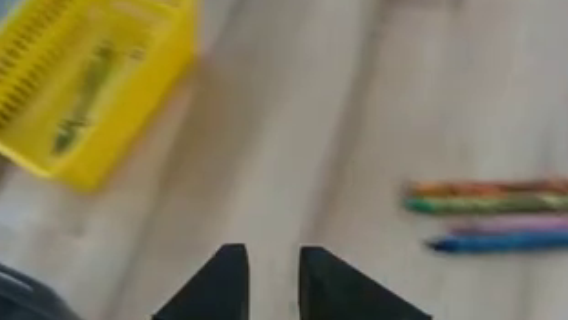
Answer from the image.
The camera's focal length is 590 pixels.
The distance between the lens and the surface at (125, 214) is 36cm.
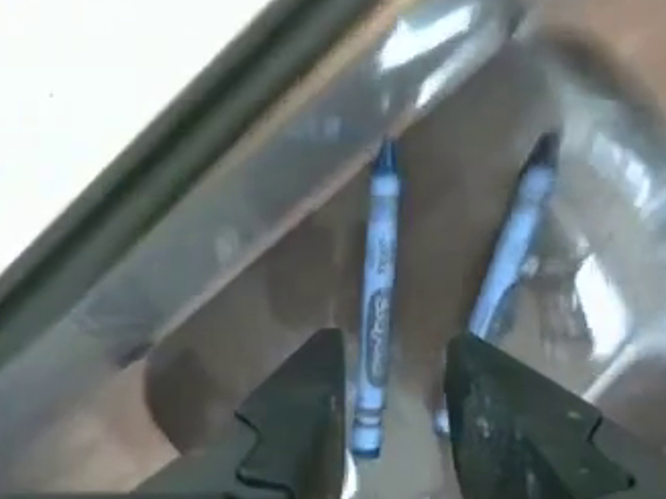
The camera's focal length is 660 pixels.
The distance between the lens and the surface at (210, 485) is 6cm.
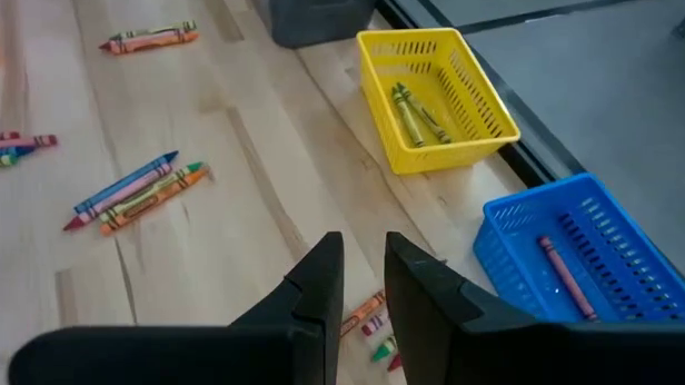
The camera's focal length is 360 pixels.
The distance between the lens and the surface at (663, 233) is 138cm.
